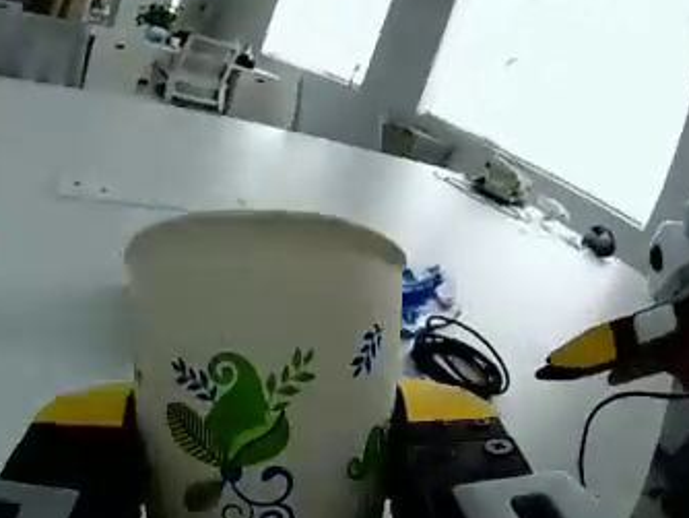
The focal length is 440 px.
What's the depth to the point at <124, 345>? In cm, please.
Roughly 27.0 centimeters.
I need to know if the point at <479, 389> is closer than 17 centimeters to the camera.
nope
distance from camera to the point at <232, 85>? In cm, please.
It's 318.9 centimeters away.
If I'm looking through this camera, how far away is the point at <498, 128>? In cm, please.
Estimated at 252.4 centimeters.
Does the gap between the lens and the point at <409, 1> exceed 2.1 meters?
yep
